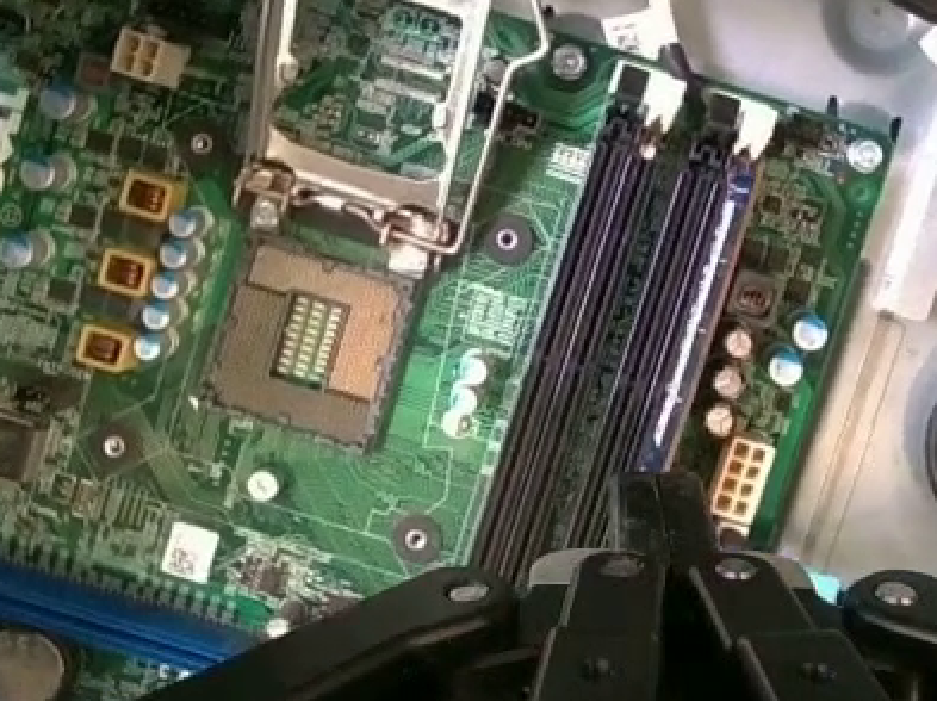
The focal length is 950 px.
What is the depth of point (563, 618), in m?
0.104
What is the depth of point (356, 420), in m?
0.220
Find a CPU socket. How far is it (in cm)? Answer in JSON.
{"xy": [256, 335], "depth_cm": 21.9}
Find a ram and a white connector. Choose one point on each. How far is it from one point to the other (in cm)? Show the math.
Ram: pixel (716, 268), depth ≈ 19.4 cm
White connector: pixel (733, 482), depth ≈ 21.4 cm
Difference in the image plane ≈ 5.0 cm
Depth difference = 21.4 - 19.4 = 2.0 cm
Distance = √(difference in the image plane² + depth difference²) = √(5.0² + 2.0²) = 5.4 cm
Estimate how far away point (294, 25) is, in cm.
20.3
